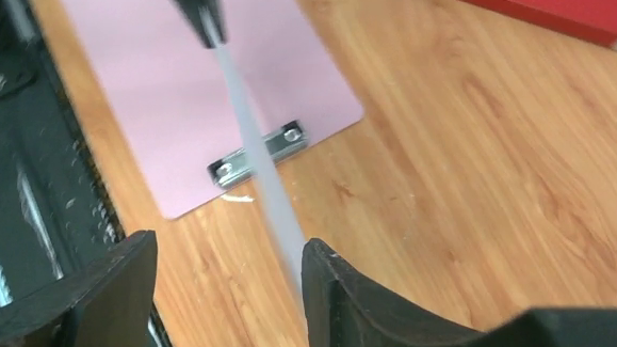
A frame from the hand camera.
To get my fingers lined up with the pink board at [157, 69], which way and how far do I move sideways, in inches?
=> Around 3.4 inches to the left.
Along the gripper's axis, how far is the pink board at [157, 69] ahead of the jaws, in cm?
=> Roughly 31.4 centimeters ahead of the tips.
